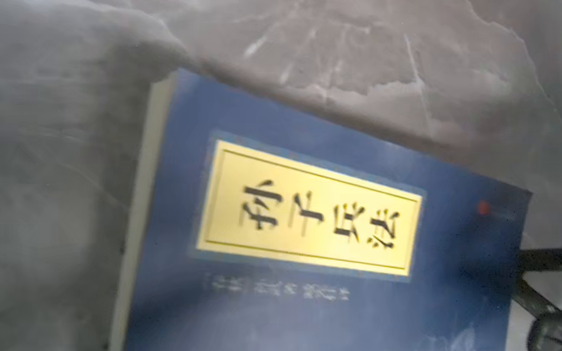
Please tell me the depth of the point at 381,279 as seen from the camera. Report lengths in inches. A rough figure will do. That's 6 inches.
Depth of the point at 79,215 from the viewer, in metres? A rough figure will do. I'd estimate 0.12 metres.
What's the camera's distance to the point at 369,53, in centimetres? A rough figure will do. 19 centimetres.
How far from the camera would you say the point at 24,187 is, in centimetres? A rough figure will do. Looks like 11 centimetres.
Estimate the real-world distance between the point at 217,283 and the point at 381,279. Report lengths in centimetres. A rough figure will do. Roughly 7 centimetres in a straight line.
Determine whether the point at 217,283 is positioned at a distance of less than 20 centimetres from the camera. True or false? true
